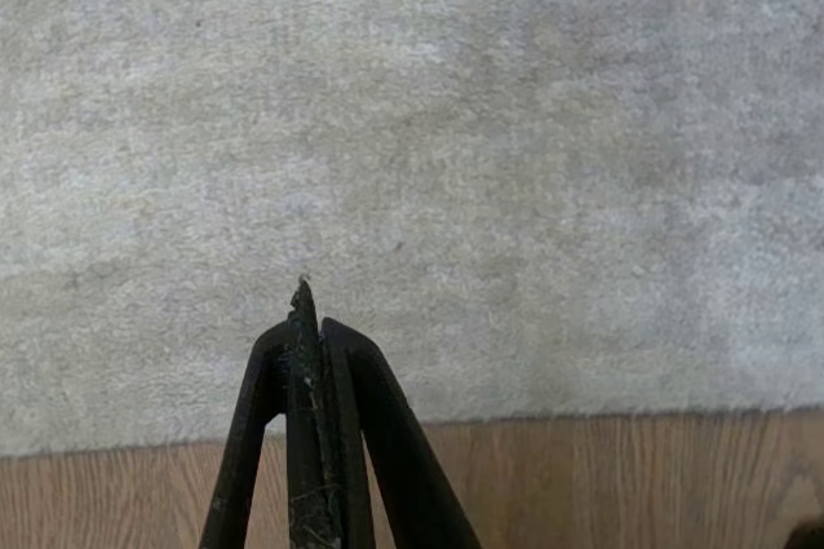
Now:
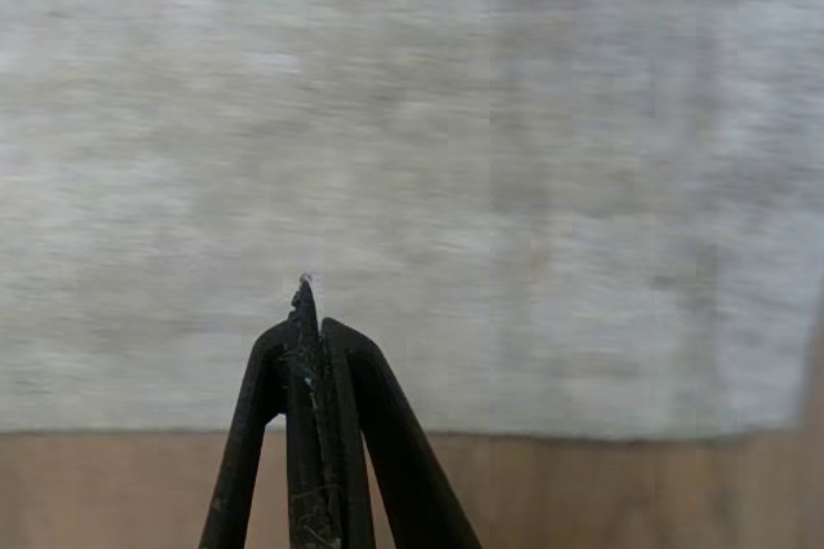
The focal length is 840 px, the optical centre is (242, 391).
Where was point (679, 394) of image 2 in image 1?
out of view
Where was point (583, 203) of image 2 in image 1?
[742, 169]
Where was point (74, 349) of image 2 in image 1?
[223, 357]
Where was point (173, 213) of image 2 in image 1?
[320, 213]
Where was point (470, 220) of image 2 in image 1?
[625, 196]
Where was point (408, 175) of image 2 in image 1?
[559, 155]
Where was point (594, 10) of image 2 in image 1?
out of view
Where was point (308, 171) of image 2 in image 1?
[456, 159]
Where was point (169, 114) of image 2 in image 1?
[313, 114]
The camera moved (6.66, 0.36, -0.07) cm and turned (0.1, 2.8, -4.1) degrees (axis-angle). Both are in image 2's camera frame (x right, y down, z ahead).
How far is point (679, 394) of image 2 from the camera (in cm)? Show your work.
Same point in image 1: out of view, so can't triangulate
Estimated depth ≈ 47.9 cm
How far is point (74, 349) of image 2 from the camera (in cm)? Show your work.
Same point in image 1: (223, 357)
Lens distortion: small
With the camera's turn undone = (223, 357) rotated by (-0.1, -2.8, 4.1) degrees = (184, 356)
Disparity in x = 184 − 74 = 110 px
Pixels from centre = 184 − 242 = -58 px
Depth = (focal length × move right − pixels from centre × move ahead) / disparity = (840 × 6.66 − (-58) × (-0.07)) / 110 = (5594.4 − 4.06) / 110 = 5590.34 / 110 = 50.8 cm
